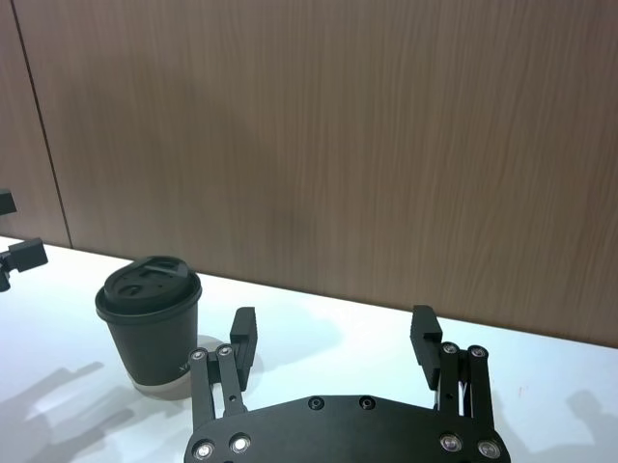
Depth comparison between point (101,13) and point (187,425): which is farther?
That would be point (101,13).
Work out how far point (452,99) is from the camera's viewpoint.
It's 38.1 cm away.
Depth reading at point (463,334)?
43.5 cm from the camera.
